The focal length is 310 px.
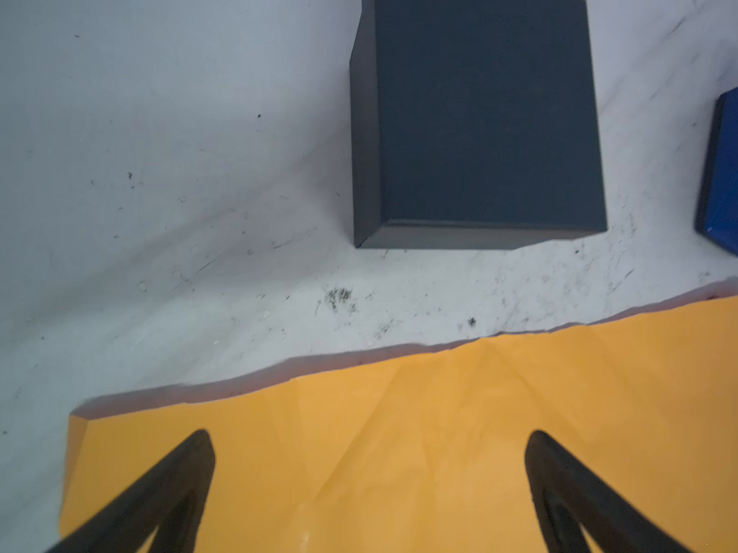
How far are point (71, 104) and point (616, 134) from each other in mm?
410

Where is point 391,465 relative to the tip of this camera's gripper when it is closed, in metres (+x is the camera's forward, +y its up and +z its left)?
(0.110, -0.065, -0.014)

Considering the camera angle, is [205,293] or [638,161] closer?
[205,293]

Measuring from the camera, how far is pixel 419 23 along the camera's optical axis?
0.15 meters

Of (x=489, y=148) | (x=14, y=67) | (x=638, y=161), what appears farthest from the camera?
(x=638, y=161)

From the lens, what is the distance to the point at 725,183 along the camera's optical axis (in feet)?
0.92

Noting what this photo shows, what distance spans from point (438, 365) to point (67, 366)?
21.5 cm

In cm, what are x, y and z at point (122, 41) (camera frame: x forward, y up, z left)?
(19.0, 13.4, 15.0)

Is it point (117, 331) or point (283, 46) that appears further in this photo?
point (283, 46)

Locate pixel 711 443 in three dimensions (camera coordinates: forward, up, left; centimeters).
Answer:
(27.1, -13.7, -30.1)

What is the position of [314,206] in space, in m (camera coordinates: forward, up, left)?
(0.209, 0.044, 0.036)

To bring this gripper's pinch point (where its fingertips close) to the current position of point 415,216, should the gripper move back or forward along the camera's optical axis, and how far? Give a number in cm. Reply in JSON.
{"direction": "forward", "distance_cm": 4.7}

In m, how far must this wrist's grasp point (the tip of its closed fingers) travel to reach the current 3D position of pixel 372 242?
0.11

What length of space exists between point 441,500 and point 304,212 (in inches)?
7.98

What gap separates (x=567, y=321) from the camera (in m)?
0.25

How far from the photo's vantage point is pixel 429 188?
0.14 m

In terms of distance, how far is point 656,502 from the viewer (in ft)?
0.82

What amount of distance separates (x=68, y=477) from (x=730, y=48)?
0.66 meters

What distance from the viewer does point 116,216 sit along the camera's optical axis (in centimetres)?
18.2

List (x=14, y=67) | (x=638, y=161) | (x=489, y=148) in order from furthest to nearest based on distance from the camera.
(x=638, y=161), (x=14, y=67), (x=489, y=148)

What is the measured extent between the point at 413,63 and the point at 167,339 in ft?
0.63

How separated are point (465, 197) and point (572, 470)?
4.28 inches

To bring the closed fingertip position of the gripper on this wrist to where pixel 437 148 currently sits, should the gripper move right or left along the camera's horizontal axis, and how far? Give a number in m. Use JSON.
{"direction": "right", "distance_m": 0.032}

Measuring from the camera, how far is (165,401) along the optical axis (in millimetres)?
180

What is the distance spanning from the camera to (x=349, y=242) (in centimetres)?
21.2

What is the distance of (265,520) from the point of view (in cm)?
18.5

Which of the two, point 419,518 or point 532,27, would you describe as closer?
point 532,27
